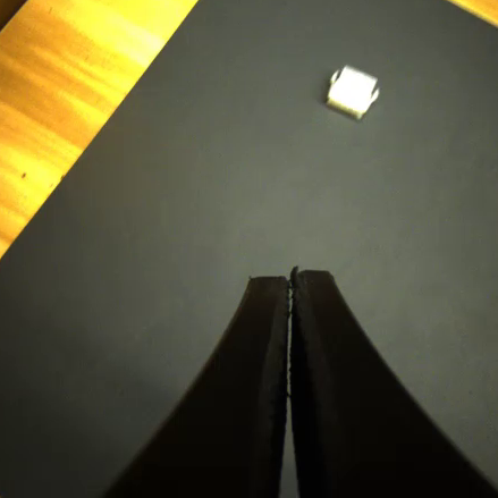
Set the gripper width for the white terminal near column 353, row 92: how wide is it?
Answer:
~26 mm
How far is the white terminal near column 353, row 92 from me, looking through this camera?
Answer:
~360 mm
